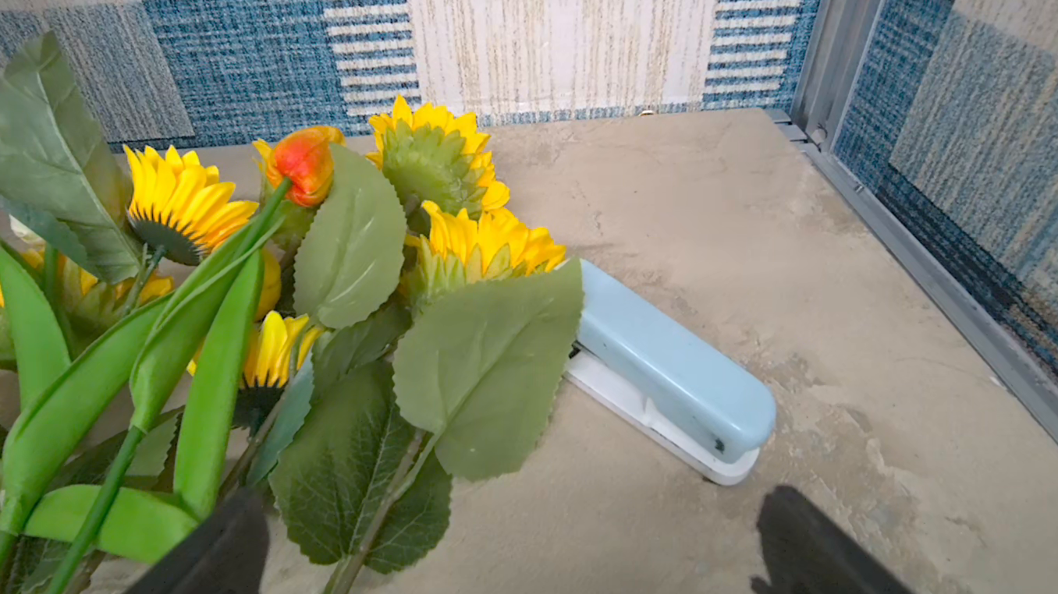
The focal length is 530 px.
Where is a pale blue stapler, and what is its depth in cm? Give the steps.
Location: (675, 379)
Edge pixels: (628, 421), (691, 331)
Size in the image = √((691 − 628)² + (421 − 331)²) = 110 px
Actual size ≈ 4.7 cm
Distance from the camera = focal length × actual size / size in the image = 530 × 4.7 / 110 = 22.6 cm
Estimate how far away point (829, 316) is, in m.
0.28
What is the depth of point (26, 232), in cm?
24.5
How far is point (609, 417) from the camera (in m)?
0.24
